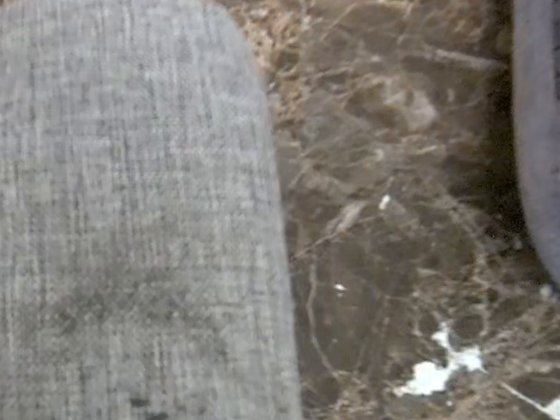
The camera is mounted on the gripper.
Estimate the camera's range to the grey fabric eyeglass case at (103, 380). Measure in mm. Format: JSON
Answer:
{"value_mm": 73}
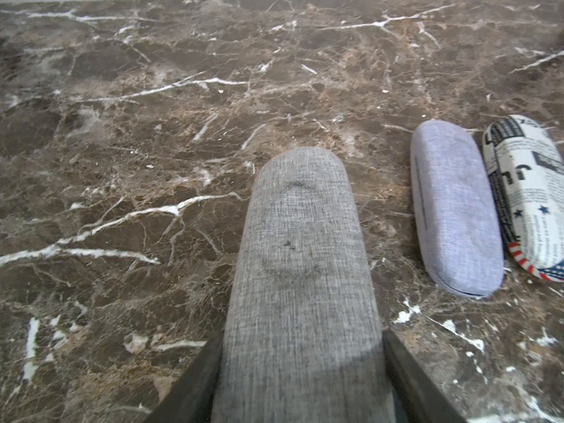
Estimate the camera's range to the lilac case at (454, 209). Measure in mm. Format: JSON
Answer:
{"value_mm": 176}
